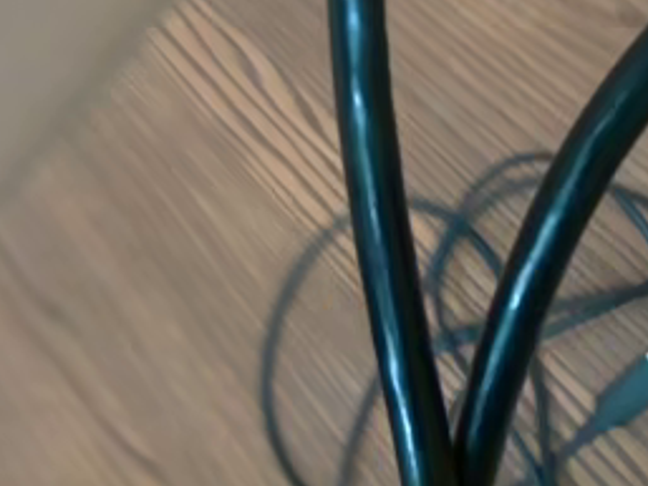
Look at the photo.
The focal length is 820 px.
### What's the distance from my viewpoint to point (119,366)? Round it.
It's roughly 41 cm from the lens.

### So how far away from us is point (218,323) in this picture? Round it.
Looks like 39 cm.

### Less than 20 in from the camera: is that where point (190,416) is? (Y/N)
Y.

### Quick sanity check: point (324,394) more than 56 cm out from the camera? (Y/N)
N.

